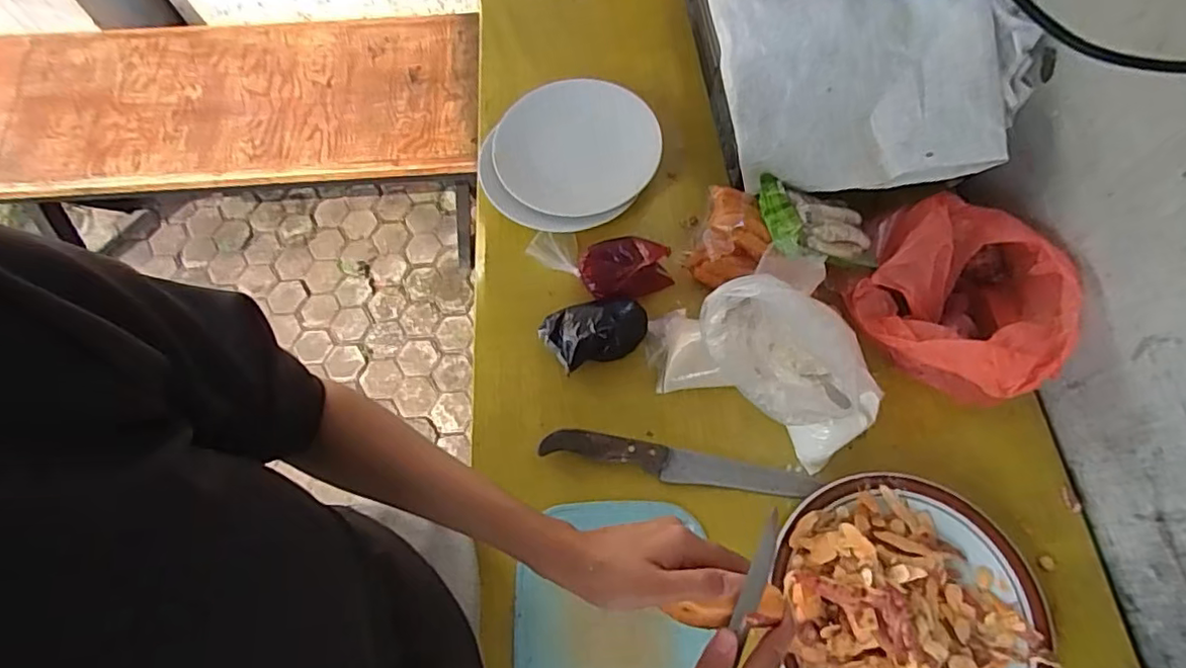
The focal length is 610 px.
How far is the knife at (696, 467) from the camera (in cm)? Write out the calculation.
Edges: (543, 440), (811, 493)
True size parallel to the image plane ≈ 27.2 cm
Apparent size = √((811 − 543)² + (493 − 440)²) = 273 px
Depth = focal length × true size ÷ apparent size = 610 × 27.2 ÷ 273 = 60.8 cm
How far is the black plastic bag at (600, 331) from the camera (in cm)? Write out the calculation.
Edges: (544, 344), (647, 316)
True size parallel to the image plane ≈ 11.4 cm
Apparent size = √((647 − 544)² + (344 − 316)²) = 107 px
Depth = focal length × true size ÷ apparent size = 610 × 11.4 ÷ 107 = 65.0 cm
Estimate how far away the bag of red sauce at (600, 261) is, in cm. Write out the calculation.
Edges: (526, 251), (668, 256)
True size parallel to the image plane ≈ 15.8 cm
Apparent size = √((668 − 526)² + (256 − 251)²) = 142 px
Depth = focal length × true size ÷ apparent size = 610 × 15.8 ÷ 142 = 67.9 cm
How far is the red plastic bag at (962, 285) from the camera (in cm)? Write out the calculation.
Edges: (878, 236), (1077, 341)
True size parallel to the image plane ≈ 23.5 cm
Apparent size = √((1077 − 878)² + (341 − 236)²) = 225 px
Depth = focal length × true size ÷ apparent size = 610 × 23.5 ÷ 225 = 63.7 cm
